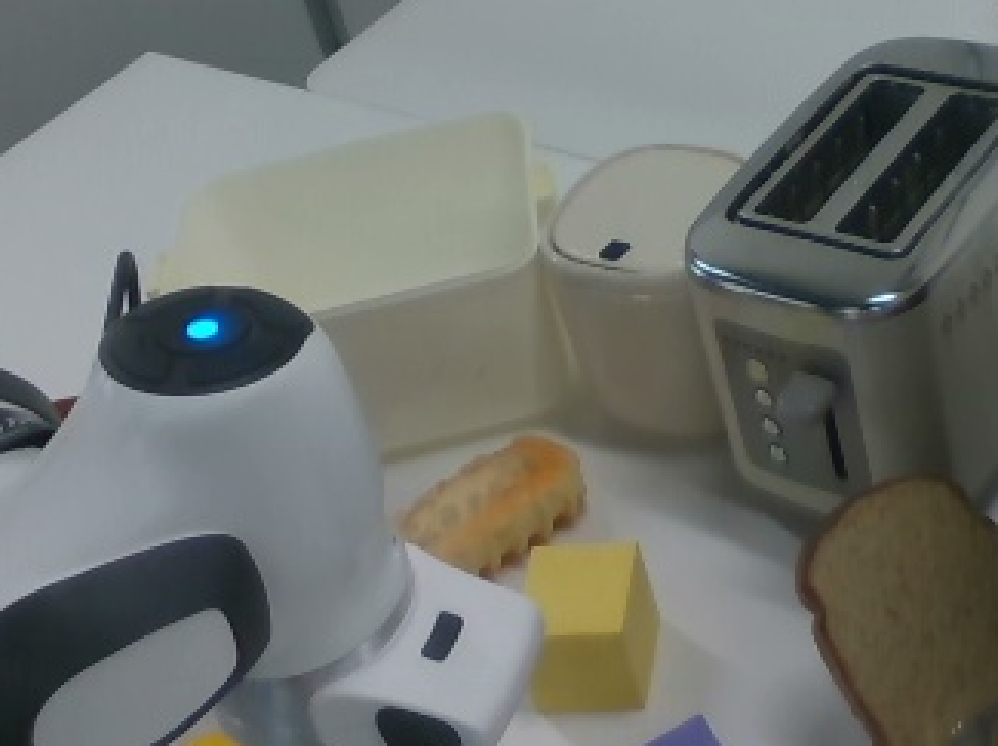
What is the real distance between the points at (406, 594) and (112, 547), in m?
0.136
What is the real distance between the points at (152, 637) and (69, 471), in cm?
6.0
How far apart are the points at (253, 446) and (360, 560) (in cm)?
7.9
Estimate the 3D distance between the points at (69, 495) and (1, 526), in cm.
2.5
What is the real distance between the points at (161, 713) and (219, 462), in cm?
8.5
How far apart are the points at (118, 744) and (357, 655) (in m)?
0.099
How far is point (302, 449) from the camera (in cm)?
62.7
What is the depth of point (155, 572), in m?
0.604
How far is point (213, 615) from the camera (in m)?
0.611
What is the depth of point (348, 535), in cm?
65.4
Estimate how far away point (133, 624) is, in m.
0.595
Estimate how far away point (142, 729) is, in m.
0.610
